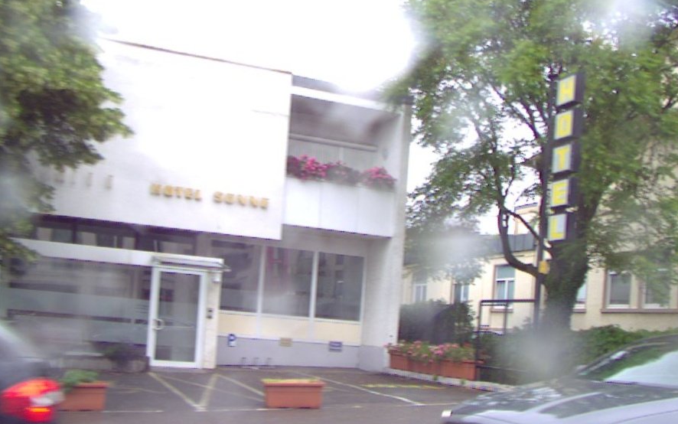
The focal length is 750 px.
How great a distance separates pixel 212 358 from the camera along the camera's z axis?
17.5 meters

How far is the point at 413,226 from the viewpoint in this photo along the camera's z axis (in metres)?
23.3

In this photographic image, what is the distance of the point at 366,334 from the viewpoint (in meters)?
20.3

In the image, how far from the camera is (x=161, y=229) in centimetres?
1969

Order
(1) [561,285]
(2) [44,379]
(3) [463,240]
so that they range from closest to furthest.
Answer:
(2) [44,379] < (1) [561,285] < (3) [463,240]

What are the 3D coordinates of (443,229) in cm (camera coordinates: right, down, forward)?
(345, 62, 2614)

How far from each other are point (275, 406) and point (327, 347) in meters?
8.79

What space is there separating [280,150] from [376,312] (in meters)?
4.81

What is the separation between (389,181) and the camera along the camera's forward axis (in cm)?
2014

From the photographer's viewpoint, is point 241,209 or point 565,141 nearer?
point 565,141

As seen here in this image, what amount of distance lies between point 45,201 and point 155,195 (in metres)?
3.28

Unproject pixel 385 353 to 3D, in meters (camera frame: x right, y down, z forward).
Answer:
(1.16, 3.52, 19.40)

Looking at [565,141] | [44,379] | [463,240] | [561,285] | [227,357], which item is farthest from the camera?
[463,240]

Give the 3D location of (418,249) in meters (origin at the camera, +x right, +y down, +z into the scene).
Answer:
(2.37, 1.12, 23.71)

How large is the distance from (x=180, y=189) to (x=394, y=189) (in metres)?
5.68

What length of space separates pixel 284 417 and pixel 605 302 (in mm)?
21398

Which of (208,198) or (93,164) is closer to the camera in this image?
(93,164)

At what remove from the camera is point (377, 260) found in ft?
66.5

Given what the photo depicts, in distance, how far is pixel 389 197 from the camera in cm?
2005

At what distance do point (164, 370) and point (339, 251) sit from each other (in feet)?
28.6

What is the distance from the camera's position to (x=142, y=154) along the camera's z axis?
56.6 ft

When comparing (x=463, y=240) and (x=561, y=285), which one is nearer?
(x=561, y=285)

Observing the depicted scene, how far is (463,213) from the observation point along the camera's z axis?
23768 millimetres
